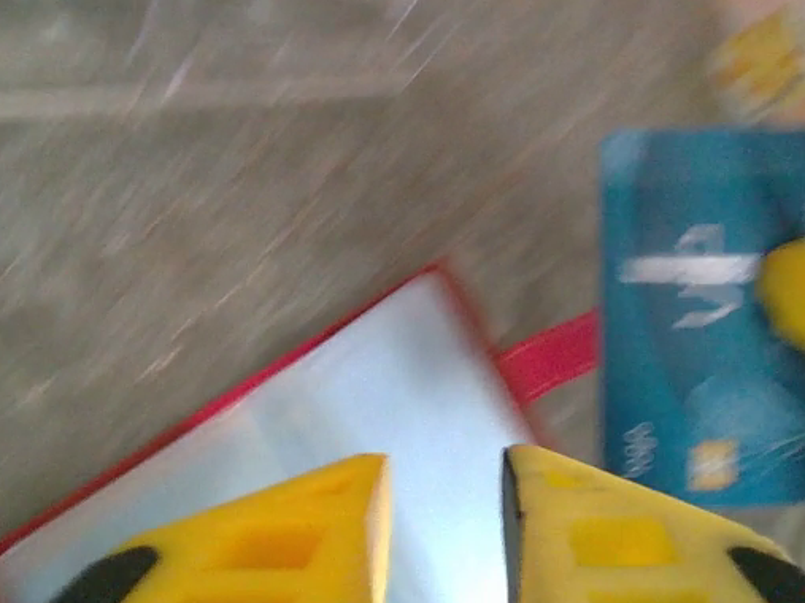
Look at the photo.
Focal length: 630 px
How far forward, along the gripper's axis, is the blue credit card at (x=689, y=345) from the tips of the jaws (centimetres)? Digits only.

4.5

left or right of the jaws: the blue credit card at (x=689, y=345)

right

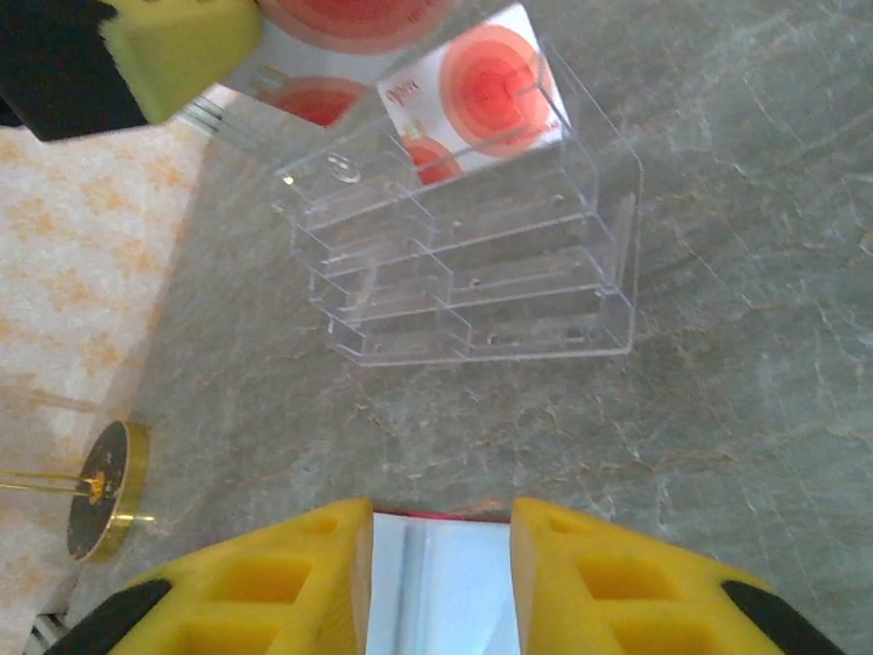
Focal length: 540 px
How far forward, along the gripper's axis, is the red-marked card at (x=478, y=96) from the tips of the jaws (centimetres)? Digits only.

18.5

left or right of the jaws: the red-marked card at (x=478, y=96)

right

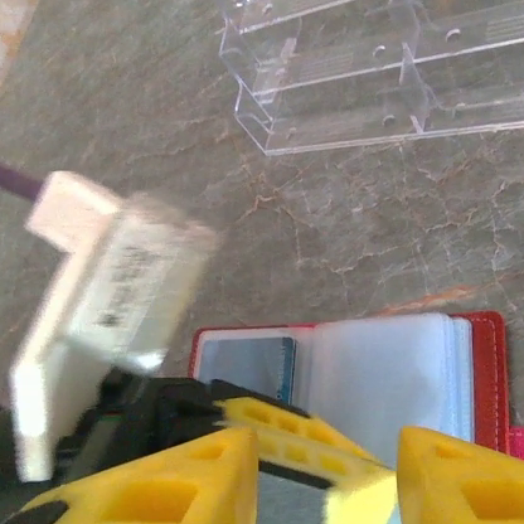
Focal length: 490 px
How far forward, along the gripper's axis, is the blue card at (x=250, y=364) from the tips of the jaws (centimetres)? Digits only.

12.1

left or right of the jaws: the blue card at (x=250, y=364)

left

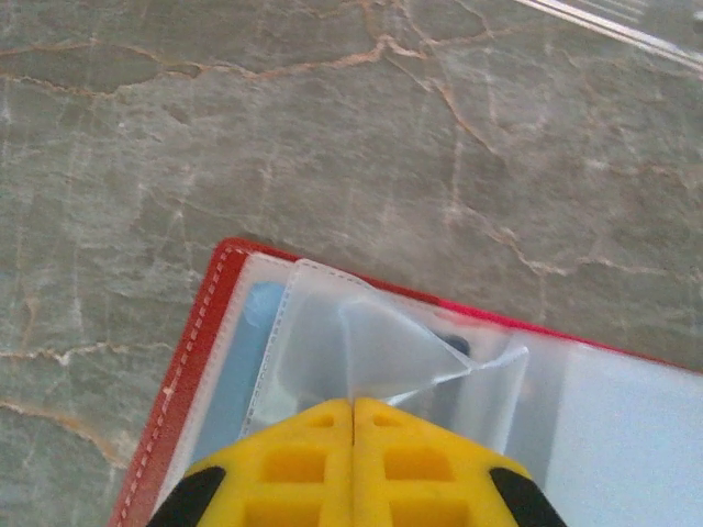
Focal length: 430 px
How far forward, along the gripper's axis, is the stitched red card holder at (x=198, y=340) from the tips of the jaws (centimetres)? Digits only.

2.1

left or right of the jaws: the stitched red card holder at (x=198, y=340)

left

